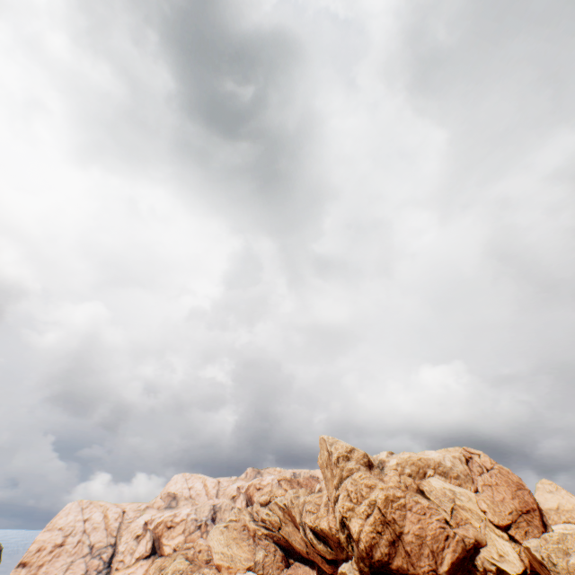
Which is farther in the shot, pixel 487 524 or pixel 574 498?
pixel 574 498

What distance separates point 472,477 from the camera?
67750 millimetres

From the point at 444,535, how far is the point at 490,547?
1071 cm

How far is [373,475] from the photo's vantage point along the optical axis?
66.4 metres

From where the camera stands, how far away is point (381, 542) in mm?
52469

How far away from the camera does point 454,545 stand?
50.9m

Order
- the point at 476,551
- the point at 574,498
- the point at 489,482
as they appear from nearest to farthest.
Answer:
the point at 476,551 < the point at 489,482 < the point at 574,498

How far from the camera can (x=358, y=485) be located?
6094 cm

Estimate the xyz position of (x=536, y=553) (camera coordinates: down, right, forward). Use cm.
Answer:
(4410, 4127, 4759)

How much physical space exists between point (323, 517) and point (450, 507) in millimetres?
31180

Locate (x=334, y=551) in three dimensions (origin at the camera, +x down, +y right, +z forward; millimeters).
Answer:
(64547, 11546, 70375)

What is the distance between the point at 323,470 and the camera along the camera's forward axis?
75.2m

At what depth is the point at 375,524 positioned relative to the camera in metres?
53.9

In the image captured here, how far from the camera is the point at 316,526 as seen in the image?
7225 centimetres

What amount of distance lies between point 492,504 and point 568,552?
1634 cm

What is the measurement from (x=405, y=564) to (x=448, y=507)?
14.8 metres

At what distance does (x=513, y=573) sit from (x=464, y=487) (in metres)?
16.3

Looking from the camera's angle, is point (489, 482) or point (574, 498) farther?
point (574, 498)

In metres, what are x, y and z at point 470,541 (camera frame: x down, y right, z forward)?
(46.21, 33.29, 52.34)

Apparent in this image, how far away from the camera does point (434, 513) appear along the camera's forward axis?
5478cm

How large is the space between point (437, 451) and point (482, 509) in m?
17.4

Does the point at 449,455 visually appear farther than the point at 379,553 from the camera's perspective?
Yes

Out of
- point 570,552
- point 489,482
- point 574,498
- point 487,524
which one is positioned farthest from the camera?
point 574,498
